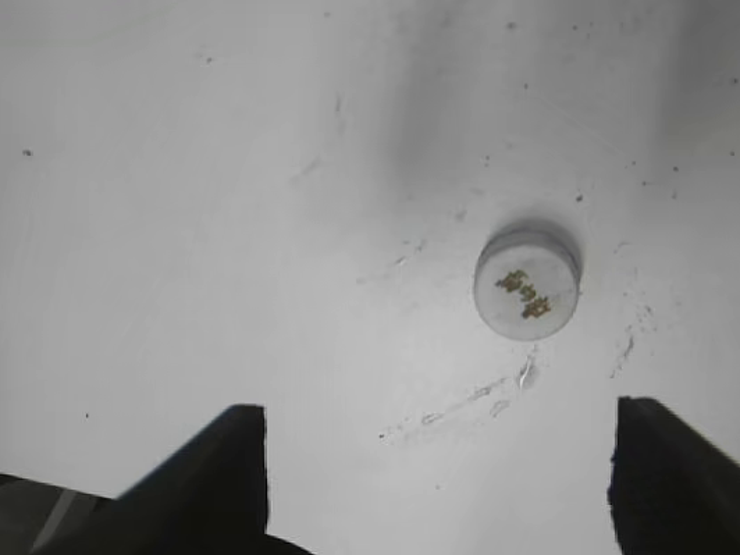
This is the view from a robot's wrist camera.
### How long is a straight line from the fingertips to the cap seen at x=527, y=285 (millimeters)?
approx. 72 millimetres

